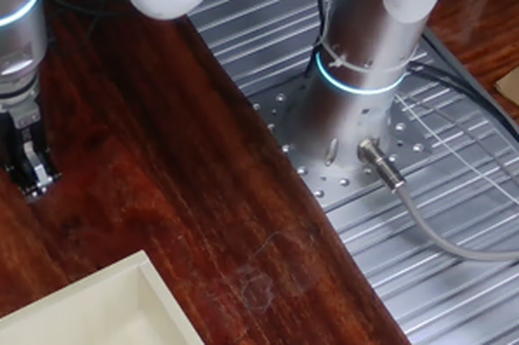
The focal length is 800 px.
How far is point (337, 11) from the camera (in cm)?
101.7
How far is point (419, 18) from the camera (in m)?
0.976
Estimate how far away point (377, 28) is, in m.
0.981
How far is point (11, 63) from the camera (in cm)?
72.8
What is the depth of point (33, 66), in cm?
75.1
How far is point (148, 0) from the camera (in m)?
0.633
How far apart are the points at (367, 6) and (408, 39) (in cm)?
7.9
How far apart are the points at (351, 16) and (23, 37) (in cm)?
46.9
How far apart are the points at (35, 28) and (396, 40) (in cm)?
49.7
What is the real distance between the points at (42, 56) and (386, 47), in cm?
47.4
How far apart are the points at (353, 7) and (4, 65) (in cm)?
48.0
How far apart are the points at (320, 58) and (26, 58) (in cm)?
50.7
